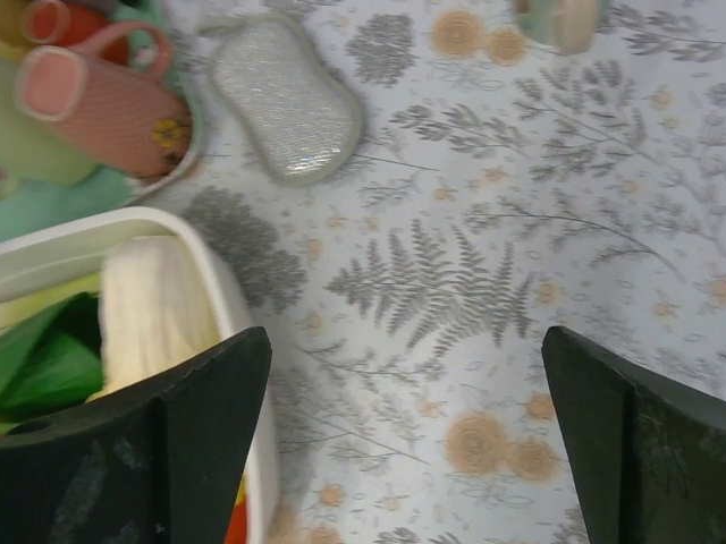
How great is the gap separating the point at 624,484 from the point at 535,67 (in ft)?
1.12

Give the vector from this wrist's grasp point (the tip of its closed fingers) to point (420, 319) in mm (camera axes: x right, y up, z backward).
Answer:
(31, -16, -220)

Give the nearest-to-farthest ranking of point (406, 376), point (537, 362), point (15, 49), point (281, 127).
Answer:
point (537, 362) → point (406, 376) → point (281, 127) → point (15, 49)

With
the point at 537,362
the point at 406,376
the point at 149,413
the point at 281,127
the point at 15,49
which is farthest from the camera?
the point at 15,49

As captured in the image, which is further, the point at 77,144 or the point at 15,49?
the point at 15,49

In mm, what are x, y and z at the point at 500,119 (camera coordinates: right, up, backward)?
(105, 116, -364)

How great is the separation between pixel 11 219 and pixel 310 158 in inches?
11.76

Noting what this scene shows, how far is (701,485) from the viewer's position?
0.07 m

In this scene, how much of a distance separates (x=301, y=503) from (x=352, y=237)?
0.691ft

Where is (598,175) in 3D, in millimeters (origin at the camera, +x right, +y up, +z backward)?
(171, 70, -341)

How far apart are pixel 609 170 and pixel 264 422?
302 mm

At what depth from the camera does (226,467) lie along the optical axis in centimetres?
11.9

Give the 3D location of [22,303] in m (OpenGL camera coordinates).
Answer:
(-0.282, -0.026, -0.433)

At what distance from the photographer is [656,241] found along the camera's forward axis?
0.33 m

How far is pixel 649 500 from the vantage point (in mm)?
81

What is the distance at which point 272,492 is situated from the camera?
1.152ft

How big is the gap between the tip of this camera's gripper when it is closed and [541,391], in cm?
23.2

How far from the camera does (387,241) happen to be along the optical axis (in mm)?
381

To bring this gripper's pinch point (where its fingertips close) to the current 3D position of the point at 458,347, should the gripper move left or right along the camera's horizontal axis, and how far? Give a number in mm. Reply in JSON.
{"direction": "right", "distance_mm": 58}

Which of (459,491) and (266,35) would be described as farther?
(266,35)

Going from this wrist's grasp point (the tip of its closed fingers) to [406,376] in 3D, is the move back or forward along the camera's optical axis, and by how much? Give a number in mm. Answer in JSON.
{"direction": "forward", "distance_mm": 219}

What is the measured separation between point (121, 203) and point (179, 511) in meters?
0.40

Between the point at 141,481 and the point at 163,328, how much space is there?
0.850ft

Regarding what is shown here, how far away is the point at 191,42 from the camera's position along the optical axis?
1.466ft

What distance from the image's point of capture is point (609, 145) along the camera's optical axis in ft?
1.12

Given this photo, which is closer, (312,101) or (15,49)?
(312,101)

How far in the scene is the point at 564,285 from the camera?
34.1 centimetres
